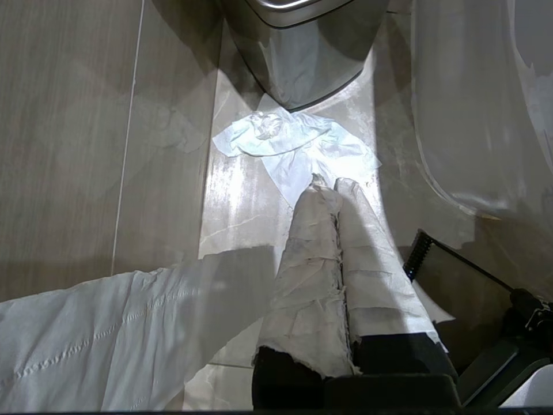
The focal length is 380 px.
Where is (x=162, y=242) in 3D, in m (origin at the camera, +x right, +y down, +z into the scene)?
(-0.145, 0.046, 0.486)

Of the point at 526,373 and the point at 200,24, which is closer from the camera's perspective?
the point at 526,373

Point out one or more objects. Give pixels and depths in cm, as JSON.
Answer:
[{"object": "floor tissue", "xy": [295, 150], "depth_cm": 63.4}]

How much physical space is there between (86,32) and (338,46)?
0.286 metres

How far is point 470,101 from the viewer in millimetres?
479

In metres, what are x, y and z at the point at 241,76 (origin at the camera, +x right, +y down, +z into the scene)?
(-0.060, -0.227, 0.658)

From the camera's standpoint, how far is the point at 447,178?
1.983 ft

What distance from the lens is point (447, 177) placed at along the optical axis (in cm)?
60.7

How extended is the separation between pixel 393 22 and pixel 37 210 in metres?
0.636

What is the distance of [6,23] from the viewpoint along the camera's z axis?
217 mm

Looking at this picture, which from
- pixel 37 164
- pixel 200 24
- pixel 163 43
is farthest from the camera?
pixel 200 24

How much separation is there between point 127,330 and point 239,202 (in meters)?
0.482

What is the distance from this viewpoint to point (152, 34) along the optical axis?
400 millimetres

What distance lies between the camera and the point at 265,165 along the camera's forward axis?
0.642 metres

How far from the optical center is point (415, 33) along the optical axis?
644 mm

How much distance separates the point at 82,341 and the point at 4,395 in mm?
36

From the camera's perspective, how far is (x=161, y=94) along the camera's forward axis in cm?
43.8

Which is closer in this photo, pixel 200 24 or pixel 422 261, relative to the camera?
pixel 200 24
